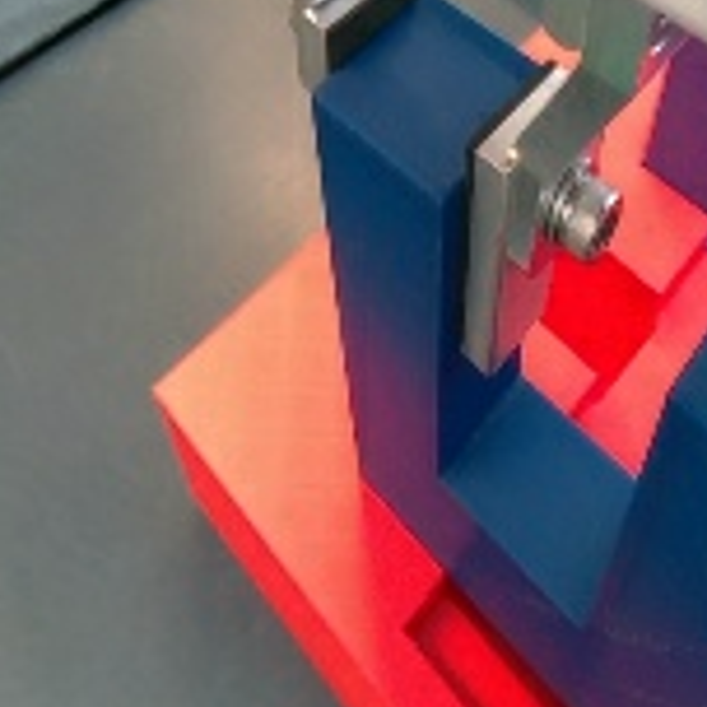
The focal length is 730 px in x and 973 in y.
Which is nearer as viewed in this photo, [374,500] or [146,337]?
[374,500]

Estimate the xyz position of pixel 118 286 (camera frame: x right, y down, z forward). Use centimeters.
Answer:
(-10.0, -2.1, 31.7)

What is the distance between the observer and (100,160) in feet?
1.161

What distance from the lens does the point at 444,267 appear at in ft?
0.420

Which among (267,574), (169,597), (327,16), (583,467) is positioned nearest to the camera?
(327,16)

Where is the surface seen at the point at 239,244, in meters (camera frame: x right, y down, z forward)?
(-0.049, -0.036, 0.324)

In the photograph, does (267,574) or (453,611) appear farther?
(267,574)

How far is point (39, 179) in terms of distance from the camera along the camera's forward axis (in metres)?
0.351

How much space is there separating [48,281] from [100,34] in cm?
13.1

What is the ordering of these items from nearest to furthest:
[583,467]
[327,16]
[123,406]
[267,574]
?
[327,16]
[583,467]
[267,574]
[123,406]

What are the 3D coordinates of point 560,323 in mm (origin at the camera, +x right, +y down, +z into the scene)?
(80, -9, 278)

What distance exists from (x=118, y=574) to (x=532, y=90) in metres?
0.196

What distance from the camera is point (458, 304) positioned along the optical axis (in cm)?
13.9

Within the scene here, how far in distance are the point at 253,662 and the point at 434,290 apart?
144mm

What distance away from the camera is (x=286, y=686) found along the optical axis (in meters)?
0.233

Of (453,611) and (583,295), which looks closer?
(453,611)

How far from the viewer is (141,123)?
36.5cm

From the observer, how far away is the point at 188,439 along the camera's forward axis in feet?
0.712

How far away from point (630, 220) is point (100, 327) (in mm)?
210

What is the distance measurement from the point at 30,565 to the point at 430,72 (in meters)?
0.203

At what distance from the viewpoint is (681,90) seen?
0.233 meters

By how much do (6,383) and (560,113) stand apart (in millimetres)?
253

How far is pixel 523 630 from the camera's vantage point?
0.173 m
